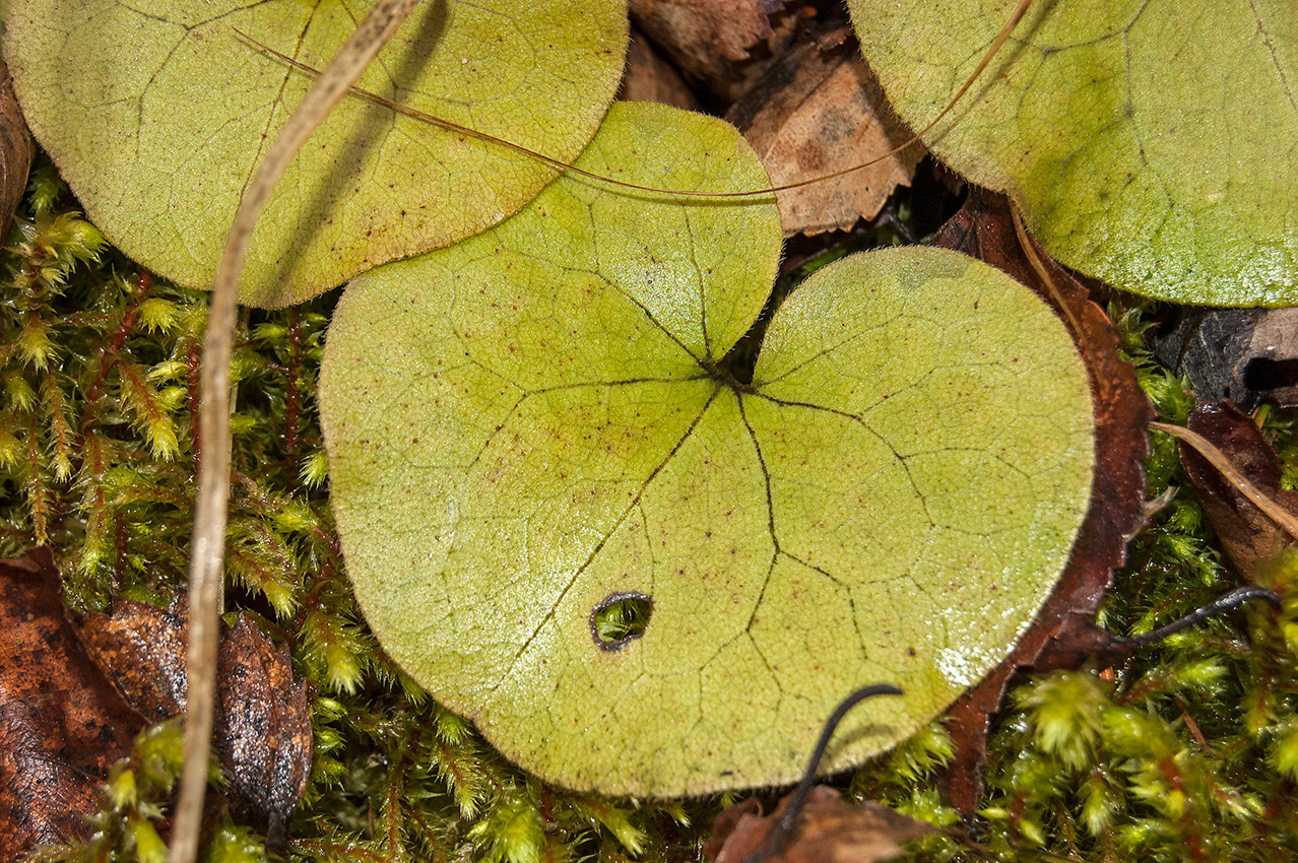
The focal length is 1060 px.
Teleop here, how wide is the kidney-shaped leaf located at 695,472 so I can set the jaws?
0.061 metres
